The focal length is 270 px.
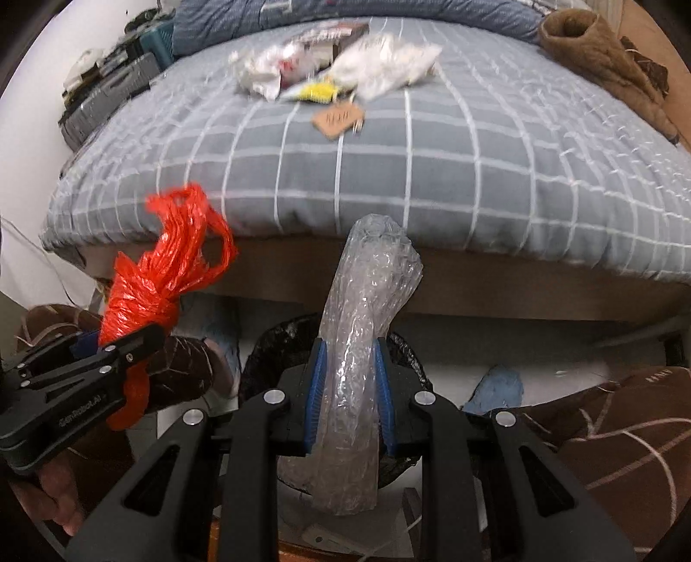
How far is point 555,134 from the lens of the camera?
0.17 m

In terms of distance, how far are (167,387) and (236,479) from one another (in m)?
0.42

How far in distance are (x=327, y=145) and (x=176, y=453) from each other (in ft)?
0.65

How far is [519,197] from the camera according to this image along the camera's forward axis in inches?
6.36

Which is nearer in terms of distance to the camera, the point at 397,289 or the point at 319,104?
the point at 397,289

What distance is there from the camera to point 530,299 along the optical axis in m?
0.30

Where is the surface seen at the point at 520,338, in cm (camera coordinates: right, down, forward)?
(42.3, 14.2, 56.3)

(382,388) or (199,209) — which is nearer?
(382,388)

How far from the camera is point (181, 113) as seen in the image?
243mm

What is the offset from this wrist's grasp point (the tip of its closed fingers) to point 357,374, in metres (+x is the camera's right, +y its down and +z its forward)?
(0.001, 0.001, -0.026)

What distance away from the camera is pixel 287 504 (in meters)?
0.46

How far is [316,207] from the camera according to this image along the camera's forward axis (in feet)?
0.62

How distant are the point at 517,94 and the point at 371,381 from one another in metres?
0.33

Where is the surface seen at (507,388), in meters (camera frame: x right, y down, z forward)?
(0.344, 0.236, 0.483)

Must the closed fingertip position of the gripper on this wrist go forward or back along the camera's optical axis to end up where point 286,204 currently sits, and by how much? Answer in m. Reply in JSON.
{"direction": "forward", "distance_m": 0.061}

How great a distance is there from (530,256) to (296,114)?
23.3 cm

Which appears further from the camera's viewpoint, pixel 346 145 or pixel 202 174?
pixel 202 174

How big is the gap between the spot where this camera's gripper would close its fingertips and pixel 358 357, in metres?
0.02

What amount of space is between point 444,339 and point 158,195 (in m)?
0.61

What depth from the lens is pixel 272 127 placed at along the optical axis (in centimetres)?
19.3

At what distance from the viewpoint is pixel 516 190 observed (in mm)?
160

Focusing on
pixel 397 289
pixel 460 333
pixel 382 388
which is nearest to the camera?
pixel 382 388

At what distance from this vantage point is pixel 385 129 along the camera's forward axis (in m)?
0.17

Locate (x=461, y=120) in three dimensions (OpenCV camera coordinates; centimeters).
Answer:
(8.5, -12.6, 16.8)

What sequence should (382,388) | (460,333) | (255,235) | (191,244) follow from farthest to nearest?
(460,333) > (255,235) > (191,244) > (382,388)

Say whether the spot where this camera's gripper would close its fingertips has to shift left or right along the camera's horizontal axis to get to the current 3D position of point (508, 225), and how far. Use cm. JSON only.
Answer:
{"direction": "right", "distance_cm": 11.5}

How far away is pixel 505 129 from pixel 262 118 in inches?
8.31
